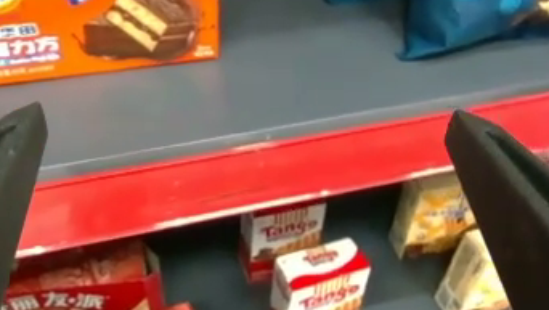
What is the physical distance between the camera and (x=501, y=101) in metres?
0.37

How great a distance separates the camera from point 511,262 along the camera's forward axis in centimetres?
10.6

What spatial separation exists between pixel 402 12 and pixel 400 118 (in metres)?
0.15

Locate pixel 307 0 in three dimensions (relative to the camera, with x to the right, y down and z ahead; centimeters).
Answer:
(2.9, -14.0, 47.8)

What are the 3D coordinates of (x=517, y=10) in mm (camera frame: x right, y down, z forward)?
(166, -100, 380)

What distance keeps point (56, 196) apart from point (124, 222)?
0.04 m

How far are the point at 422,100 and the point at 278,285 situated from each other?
12.76 inches

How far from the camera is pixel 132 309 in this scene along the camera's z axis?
61.5cm

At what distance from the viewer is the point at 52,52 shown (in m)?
0.35

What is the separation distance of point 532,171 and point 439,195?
0.63 m

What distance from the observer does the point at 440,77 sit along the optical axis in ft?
1.25

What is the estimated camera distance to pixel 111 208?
30.5 centimetres

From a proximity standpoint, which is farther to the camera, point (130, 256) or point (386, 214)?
point (386, 214)

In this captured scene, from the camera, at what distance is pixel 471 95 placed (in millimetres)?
366

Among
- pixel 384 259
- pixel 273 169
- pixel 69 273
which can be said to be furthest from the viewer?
pixel 384 259

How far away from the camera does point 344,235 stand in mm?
790

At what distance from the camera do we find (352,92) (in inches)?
14.37

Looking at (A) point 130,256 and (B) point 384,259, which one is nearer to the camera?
(A) point 130,256

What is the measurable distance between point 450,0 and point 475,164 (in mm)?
291

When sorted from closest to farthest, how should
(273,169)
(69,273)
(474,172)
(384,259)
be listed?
(474,172), (273,169), (69,273), (384,259)

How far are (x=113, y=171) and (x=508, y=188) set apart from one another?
0.24 meters

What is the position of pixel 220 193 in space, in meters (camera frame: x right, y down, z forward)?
(-0.034, 0.024, 0.324)

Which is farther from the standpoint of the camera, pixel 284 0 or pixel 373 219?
pixel 373 219
